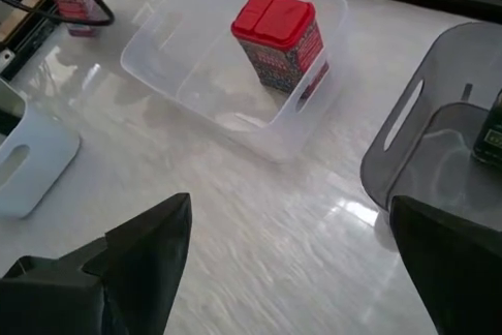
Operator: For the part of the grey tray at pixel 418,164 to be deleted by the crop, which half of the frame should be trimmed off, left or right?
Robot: Right
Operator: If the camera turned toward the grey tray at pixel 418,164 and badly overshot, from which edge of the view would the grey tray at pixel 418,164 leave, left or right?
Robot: Left
